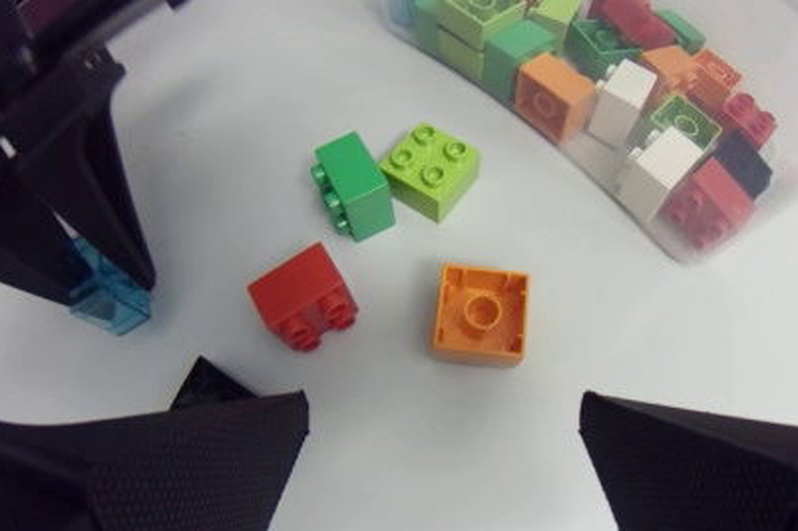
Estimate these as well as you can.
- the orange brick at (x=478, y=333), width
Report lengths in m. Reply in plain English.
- The real-world width of the orange brick at (x=478, y=333) is close to 0.031 m.
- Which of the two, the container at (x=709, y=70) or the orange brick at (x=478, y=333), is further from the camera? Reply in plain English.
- Of the container at (x=709, y=70) and the orange brick at (x=478, y=333), the camera is farther from the orange brick.
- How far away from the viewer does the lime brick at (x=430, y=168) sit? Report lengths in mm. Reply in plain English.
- The estimated depth of the lime brick at (x=430, y=168) from the camera is 178 mm.
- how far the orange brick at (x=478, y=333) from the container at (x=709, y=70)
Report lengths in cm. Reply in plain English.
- The direct distance between the orange brick at (x=478, y=333) and the container at (x=709, y=70) works out to 11.6 cm.
